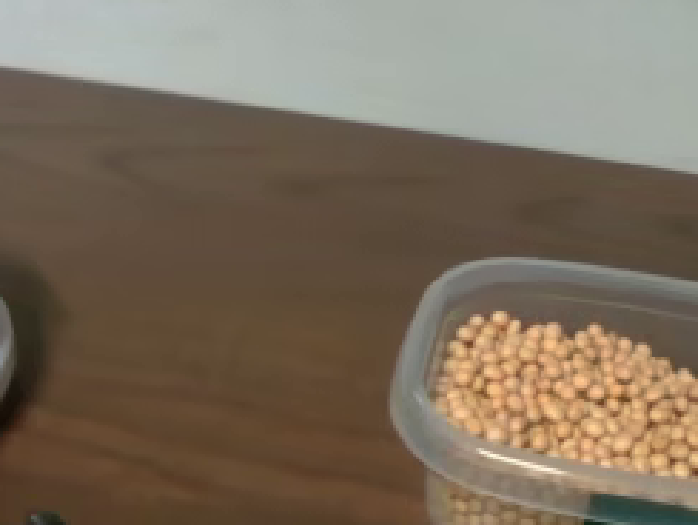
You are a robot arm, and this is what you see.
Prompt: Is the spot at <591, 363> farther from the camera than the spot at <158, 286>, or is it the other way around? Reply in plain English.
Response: The spot at <158, 286> is more distant.

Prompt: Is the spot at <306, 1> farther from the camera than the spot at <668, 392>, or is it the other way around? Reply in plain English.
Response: The spot at <306, 1> is more distant.

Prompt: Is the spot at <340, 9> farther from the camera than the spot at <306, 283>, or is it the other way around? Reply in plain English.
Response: The spot at <340, 9> is more distant.

